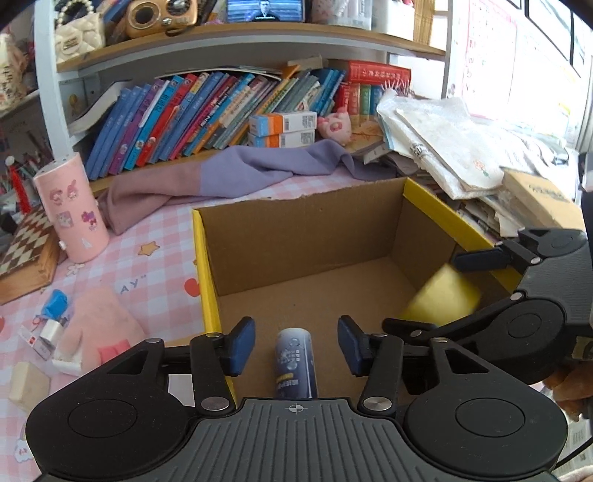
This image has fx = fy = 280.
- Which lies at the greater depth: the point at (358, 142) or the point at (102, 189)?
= point at (358, 142)
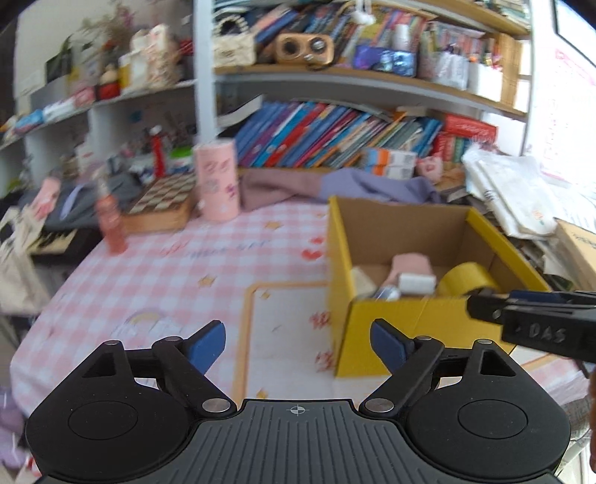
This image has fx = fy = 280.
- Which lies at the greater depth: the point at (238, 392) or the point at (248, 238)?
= point at (248, 238)
